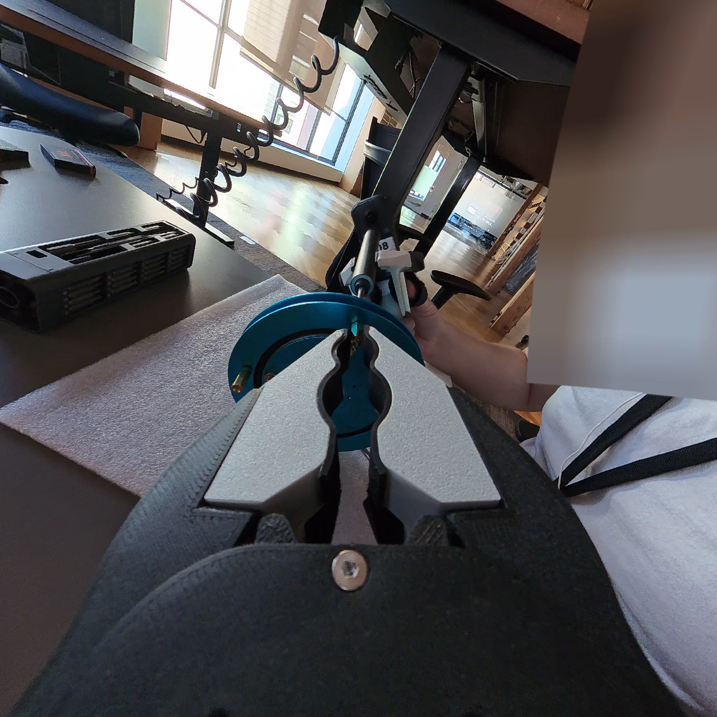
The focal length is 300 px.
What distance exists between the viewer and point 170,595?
0.048 meters

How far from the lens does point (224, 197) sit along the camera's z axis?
2.798 meters

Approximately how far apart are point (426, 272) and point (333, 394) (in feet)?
13.474

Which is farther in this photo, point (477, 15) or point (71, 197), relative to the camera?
point (477, 15)

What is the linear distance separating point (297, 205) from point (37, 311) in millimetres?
4080

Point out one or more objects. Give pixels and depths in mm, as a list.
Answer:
- black slotted case [95, 262]: 219 mm
- grey foam mat [154, 372]: 216 mm
- brass standoff [240, 382]: 168 mm
- screwdriver [365, 254]: 231 mm
- blue metal disc [310, 321]: 158 mm
- dark tabletop [56, 199]: 331 mm

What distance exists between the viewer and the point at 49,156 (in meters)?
0.387

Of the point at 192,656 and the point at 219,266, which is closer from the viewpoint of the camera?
the point at 192,656

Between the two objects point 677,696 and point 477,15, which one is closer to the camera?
point 677,696

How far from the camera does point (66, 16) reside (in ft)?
3.822

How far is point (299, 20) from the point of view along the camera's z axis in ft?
12.323

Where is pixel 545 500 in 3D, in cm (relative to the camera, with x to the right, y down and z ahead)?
(4.0, 3.0, 6.4)

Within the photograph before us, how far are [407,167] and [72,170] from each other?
1.841 ft

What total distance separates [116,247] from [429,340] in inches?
13.24

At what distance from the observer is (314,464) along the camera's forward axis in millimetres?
72

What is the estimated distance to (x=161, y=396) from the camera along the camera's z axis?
204 millimetres

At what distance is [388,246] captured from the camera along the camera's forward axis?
1.243ft

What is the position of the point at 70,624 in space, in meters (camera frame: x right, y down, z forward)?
(-0.109, 0.101, 0.116)
